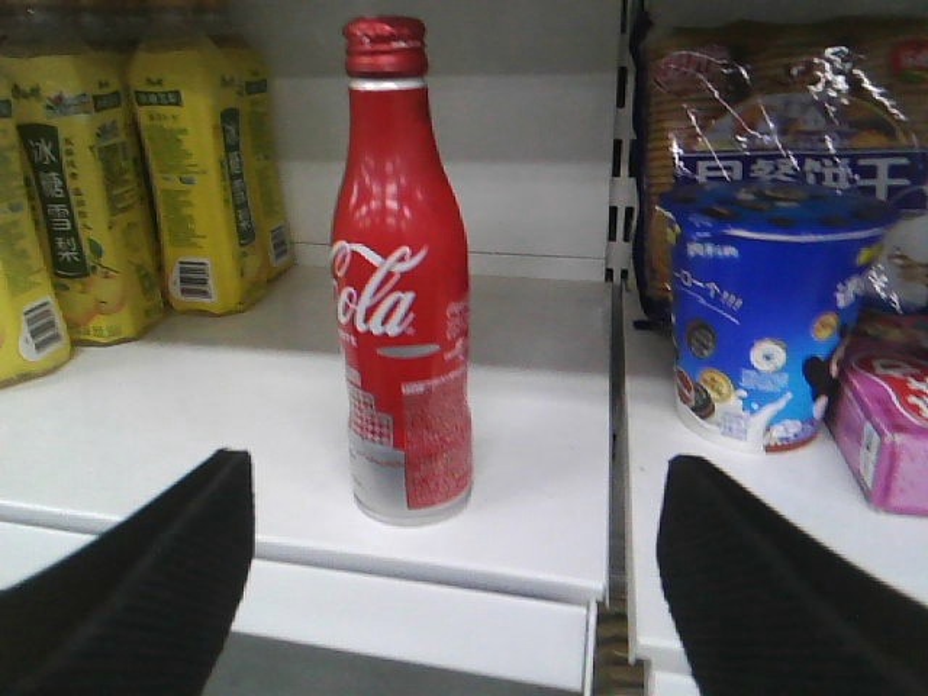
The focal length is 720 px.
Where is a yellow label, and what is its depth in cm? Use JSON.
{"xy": [184, 86], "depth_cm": 45.1}
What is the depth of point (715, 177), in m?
0.435
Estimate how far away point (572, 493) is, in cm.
30.9
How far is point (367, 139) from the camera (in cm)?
24.4
